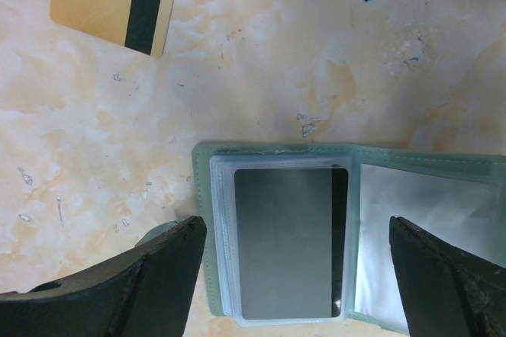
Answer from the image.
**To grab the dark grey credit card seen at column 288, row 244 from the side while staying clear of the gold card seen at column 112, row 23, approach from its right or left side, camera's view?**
right

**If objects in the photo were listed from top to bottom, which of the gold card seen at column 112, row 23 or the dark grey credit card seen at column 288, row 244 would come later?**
the dark grey credit card

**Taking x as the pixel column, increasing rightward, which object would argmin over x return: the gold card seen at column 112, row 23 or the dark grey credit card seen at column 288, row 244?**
the gold card

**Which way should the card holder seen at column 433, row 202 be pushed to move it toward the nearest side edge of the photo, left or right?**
right

